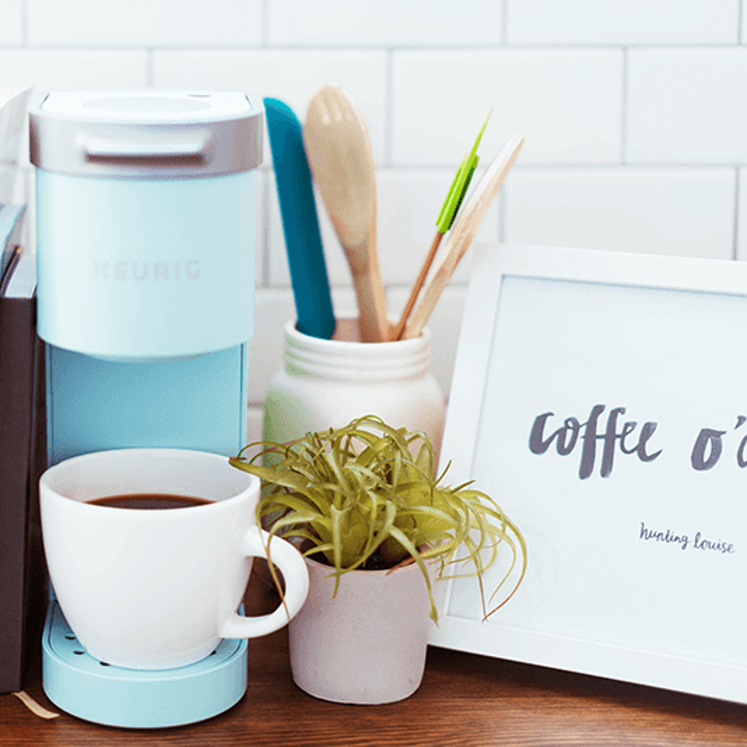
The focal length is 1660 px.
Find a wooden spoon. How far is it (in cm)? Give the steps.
Location: (349, 197)
Endpoints: (326, 86), (379, 340)
Span in the image = sqrt((379 - 326)^2 + (340 - 86)^2) = 259 px
Real span: about 14.2 cm
Distance = focal length * real span / span in the image = 1660 * 14.2 / 259 = 91.0 cm
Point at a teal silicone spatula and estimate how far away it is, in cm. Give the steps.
Location: (298, 221)
Endpoints: (279, 101), (321, 336)
Span in the image = sqrt((321 - 279)^2 + (336 - 101)^2) = 239 px
Real span: about 13.3 cm
Distance = focal length * real span / span in the image = 1660 * 13.3 / 239 = 92.4 cm
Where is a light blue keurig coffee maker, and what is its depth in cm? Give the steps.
Location: (147, 326)
Endpoints: (141, 723), (147, 91)
Span in the image = sqrt((147 - 141)^2 + (723 - 91)^2) = 632 px
Real span: about 29.7 cm
Distance = focal length * real span / span in the image = 1660 * 29.7 / 632 = 78.0 cm
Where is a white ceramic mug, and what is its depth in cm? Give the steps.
Location: (160, 556)
Endpoints: (42, 508), (297, 609)
Span in the image = sqrt((297 - 42)^2 + (609 - 508)^2) = 274 px
Real span: about 13.2 cm
Distance = focal length * real span / span in the image = 1660 * 13.2 / 274 = 80.0 cm
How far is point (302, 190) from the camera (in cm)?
92.2
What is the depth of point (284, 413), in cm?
93.3
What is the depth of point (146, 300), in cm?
77.2
